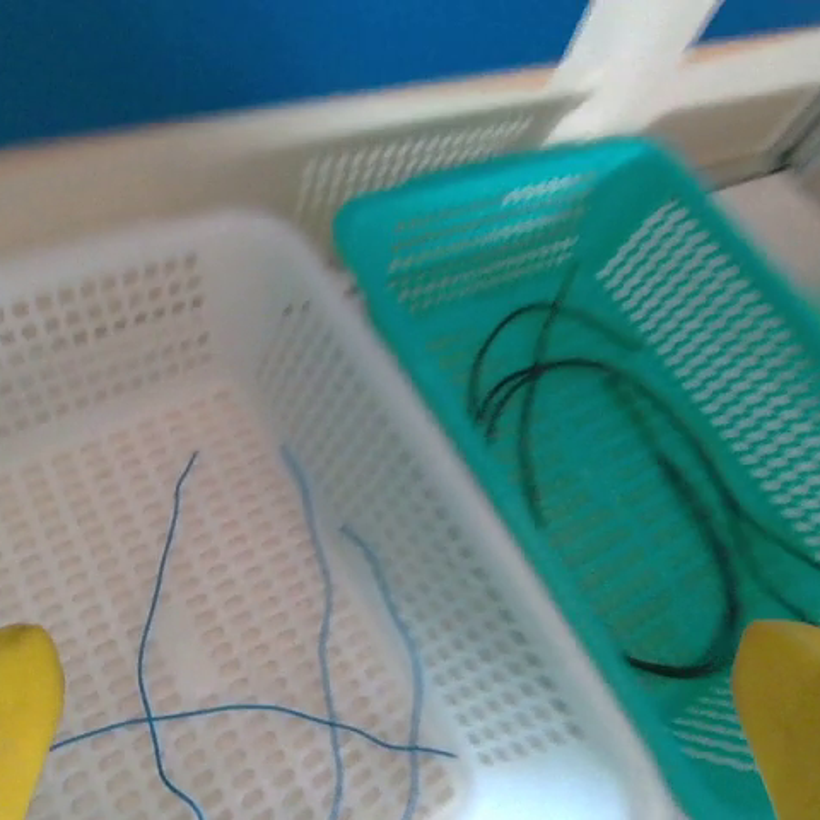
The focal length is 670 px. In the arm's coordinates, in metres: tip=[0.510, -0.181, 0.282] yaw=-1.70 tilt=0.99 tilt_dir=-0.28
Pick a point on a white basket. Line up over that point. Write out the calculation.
White basket: at (29, 402)
Where the gripper would land: (270, 755)
Error right in the image ≈ -0.139 m
Error up in the image ≈ 0.160 m
Image right, in the arm's axes = (cos(yaw), sin(yaw)) = (cos(-1.70), sin(-1.70)) = (-0.129, -0.992)
Image up, in the arm's axes = (-sin(yaw), cos(yaw)) = (0.992, -0.129)
Move = error right × image right + error up × image up = -0.139 × (-0.129, -0.992) + 0.160 × (0.992, -0.129) = (0.177, 0.117) m
Target = tip + move = (0.510, -0.181) + (0.177, 0.117) = (0.687, -0.064) m
Distance to move = √(0.177² + 0.117²) = 0.212 m
Lined up before the move (within 0.02 m)? 0.212 ≥ 0.02, so no
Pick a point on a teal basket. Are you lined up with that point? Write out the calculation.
Teal basket: at (815, 448)
Where the gripper would land: (270, 755)
Error right in the image ≈ 0.322 m
Error up in the image ≈ 0.170 m
Image right, in the arm's axes = (cos(yaw), sin(yaw)) = (cos(-1.70), sin(-1.70)) = (-0.129, -0.992)
Image up, in the arm's axes = (-sin(yaw), cos(yaw)) = (0.992, -0.129)
Move = error right × image right + error up × image up = 0.322 × (-0.129, -0.992) + 0.170 × (0.992, -0.129) = (0.127, -0.341) m
Target = tip + move = (0.510, -0.181) + (0.127, -0.341) = (0.637, -0.522) m
Distance to move = √(0.127² + (-0.341)²) = 0.364 m
Lined up (within 0.02 m)? 0.364 ≥ 0.02, so no
